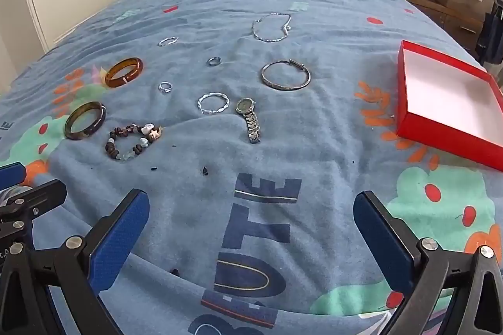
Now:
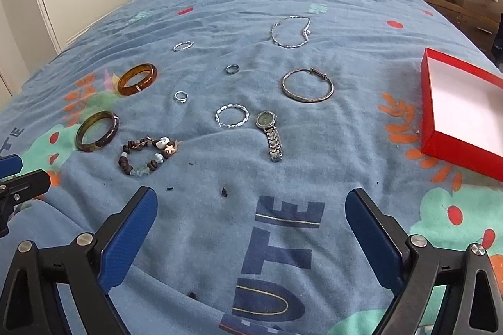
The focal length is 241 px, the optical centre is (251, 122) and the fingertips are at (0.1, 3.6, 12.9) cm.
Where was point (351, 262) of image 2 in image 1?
[329, 236]
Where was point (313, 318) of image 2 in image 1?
[294, 293]
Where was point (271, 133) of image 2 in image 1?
[250, 118]
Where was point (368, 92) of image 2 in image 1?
[344, 81]
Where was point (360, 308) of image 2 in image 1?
[341, 282]
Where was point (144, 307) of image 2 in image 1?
[126, 286]
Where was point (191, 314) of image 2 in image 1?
[173, 291]
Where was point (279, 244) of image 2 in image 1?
[258, 219]
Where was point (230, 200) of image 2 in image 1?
[211, 178]
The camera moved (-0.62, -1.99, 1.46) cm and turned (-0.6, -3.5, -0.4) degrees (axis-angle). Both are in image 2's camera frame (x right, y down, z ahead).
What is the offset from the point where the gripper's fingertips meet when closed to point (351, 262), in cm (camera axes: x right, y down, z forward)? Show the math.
Match in image 1: (329, 236)
Lens distortion: too large to triangulate
Depth by eye ≈ 15.8 cm
Right of the camera ≈ 8.0 cm
Down from the camera ≈ 11.3 cm
From the fingertips = (right, down, depth) − fingertips = (8.0, 11.3, 15.8) − (0.1, 3.6, 12.9) = (7.9, 7.7, 2.9) cm
If I closed now, would that point be between the fingertips? no
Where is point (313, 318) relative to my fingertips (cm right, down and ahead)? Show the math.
Match in image 1: (294, 293)
Lens distortion: too large to triangulate
Depth by eye ≈ 13.7 cm
Right of the camera ≈ 4.8 cm
Down from the camera ≈ 15.4 cm
From the fingertips = (right, down, depth) − fingertips = (4.8, 15.4, 13.7) − (0.1, 3.6, 12.9) = (4.7, 11.8, 0.8) cm
If I closed now, would that point be between the fingertips? no
